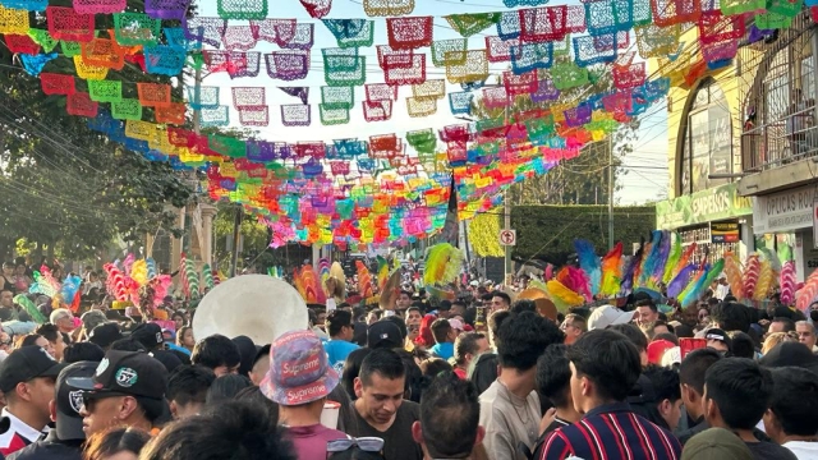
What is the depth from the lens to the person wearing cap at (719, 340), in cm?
778.9
